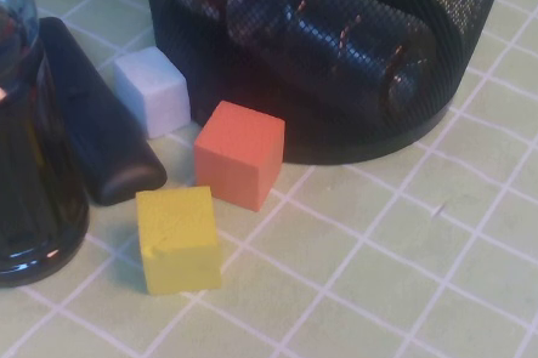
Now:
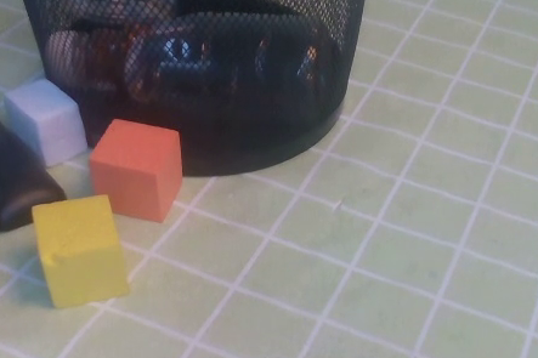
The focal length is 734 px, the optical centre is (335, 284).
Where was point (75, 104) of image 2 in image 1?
[183, 79]
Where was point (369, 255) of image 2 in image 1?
[465, 271]
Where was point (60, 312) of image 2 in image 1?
[153, 299]
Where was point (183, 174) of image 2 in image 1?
[283, 160]
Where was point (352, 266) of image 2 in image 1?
[446, 281]
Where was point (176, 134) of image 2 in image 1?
[282, 123]
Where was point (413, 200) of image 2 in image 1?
[517, 213]
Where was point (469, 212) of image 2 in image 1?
out of view
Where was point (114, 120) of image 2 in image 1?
[222, 102]
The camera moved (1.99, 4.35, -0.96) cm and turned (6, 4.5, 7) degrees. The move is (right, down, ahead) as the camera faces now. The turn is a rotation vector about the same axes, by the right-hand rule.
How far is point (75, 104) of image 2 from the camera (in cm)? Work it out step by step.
In image 1: (183, 79)
Lens distortion: small
Corrected for the turn = (183, 79) rotated by (-6, -4.5, -7) degrees = (107, 180)
Shift in y = 180 − 104 = 76 px
Pixels from centre = 180 − 284 = -104 px
Depth = (focal length × move down − pixels from centre × move ahead) / shift = (734 × 4.35 − (-104) × (-0.96)) / 76 = (3192.9 − 99.84) / 76 = 3093.06 / 76 = 40.7 cm
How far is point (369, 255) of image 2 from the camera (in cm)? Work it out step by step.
In image 1: (465, 271)
Lens distortion: small
Corrected for the turn = (465, 271) rotated by (-6, -4.5, -7) degrees = (409, 335)
Shift in y = 335 − 255 = 80 px
Pixels from centre = 335 − 284 = 51 px
Depth = (focal length × move down − pixels from centre × move ahead) / shift = (734 × 4.35 − 51 × (-0.96)) / 80 = (3192.9 − (-48.96)) / 80 = 3241.86 / 80 = 40.5 cm
